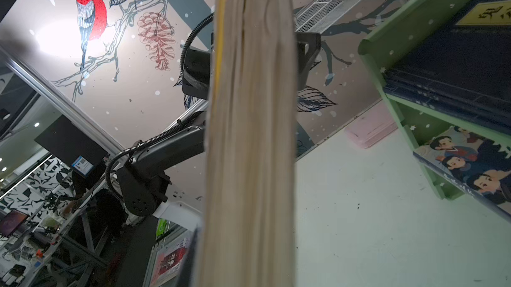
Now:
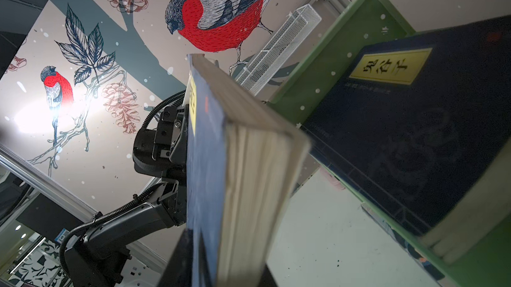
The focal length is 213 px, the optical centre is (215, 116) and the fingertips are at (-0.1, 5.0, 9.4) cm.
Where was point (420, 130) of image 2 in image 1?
out of view
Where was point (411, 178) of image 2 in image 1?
out of view
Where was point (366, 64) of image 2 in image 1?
[483, 11]
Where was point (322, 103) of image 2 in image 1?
[418, 48]
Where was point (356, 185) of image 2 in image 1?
[485, 109]
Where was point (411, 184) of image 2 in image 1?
out of view
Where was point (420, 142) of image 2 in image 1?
out of view
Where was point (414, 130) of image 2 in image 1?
out of view
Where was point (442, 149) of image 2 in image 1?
out of view
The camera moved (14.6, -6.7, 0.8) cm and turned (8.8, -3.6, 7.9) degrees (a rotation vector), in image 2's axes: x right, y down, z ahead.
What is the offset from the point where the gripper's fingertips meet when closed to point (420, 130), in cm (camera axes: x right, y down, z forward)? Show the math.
Same point in image 1: out of view, so can't triangulate
Estimated depth ≈ 14.9 cm
Right of the camera = (x - centre x) · depth / focal length = (420 - 215) · 14.9 / 213 = 14.3 cm
Down from the camera = (y - centre y) · depth / focal length = (130 - 116) · 14.9 / 213 = 1.0 cm
From the fingertips = (right, down, depth) - fingertips = (14.3, 1.0, 14.9) - (-0.1, 5.0, 9.4) = (14.4, -4.0, 5.5) cm
Between the fingers? no
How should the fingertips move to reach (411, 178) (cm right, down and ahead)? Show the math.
Same point in image 1: out of view, so can't triangulate
Estimated depth ≈ 14.1 cm
Right of the camera ≈ 13.1 cm
Down from the camera ≈ 3.8 cm
From the fingertips = (right, down, depth) - fingertips = (13.1, 3.8, 14.1) - (-0.1, 5.0, 9.4) = (13.2, -1.2, 4.7) cm
Between the fingers? no
